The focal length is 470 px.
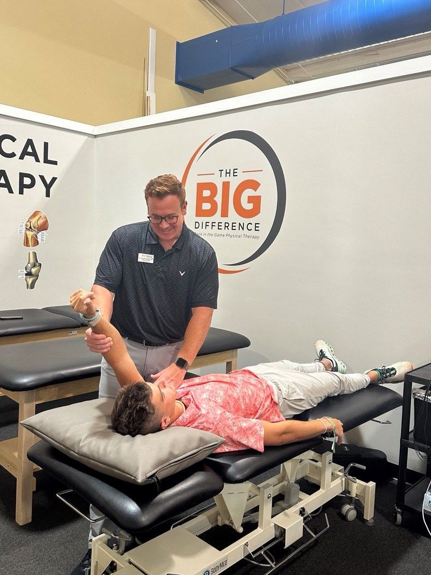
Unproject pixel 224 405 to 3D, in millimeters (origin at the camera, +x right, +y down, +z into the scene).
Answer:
(31, 417, 1693)

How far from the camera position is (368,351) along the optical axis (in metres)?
2.52

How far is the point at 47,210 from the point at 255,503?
2818 mm

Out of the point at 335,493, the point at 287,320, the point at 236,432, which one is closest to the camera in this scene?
the point at 236,432

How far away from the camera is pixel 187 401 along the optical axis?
1639 millimetres

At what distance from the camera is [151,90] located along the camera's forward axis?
5.09m

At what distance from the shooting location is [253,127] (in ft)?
9.65

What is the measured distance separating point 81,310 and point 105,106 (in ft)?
13.0

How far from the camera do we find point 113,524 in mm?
1621

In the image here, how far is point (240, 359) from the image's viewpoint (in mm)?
3174

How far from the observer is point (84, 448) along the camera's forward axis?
1.33 metres

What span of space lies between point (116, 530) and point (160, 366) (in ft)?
1.92

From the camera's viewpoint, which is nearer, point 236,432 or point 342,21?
point 236,432

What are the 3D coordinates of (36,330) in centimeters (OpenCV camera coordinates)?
(-110, 26, 291)

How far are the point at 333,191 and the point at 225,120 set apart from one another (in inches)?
37.5

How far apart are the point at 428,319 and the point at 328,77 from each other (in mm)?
1376

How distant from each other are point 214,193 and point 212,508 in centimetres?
205

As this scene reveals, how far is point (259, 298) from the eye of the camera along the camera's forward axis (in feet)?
9.91

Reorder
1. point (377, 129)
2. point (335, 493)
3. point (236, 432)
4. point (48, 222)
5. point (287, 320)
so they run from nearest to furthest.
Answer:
point (236, 432), point (335, 493), point (377, 129), point (287, 320), point (48, 222)

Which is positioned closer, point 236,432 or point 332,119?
point 236,432

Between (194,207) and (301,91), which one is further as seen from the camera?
(194,207)

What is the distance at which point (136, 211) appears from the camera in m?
3.78

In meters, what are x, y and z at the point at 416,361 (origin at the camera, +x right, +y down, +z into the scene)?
(1.00, 0.36, 2.36)
